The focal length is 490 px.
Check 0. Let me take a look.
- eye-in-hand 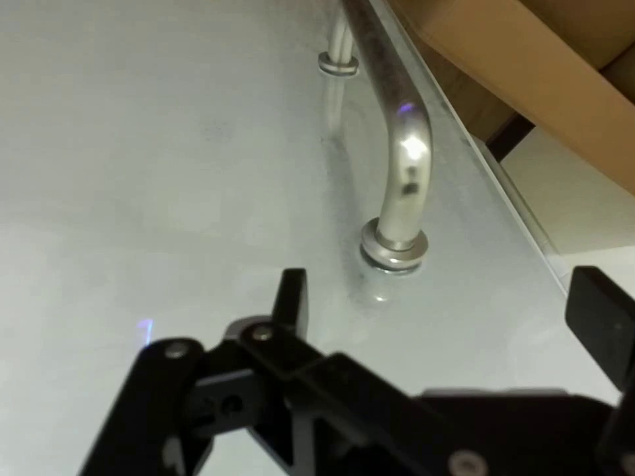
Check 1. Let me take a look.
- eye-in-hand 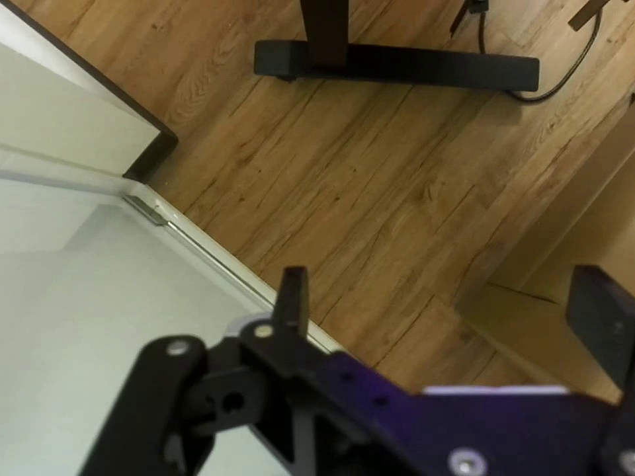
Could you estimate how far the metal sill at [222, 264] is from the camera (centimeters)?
Somewhere near 116.7cm.
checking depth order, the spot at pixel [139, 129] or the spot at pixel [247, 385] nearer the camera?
That's the spot at pixel [247, 385].
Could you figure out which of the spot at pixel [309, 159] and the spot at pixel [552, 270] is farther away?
The spot at pixel [309, 159] is further away.
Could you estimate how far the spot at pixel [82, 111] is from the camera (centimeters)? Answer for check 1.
81.8cm.
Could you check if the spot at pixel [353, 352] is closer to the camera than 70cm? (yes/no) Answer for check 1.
No.
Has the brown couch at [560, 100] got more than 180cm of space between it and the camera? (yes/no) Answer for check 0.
No.
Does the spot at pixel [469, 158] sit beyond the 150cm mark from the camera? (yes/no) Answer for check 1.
No.
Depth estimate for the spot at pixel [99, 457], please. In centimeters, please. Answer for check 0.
8.1cm or so.
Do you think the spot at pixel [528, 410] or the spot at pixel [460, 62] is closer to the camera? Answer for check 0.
The spot at pixel [528, 410] is closer.
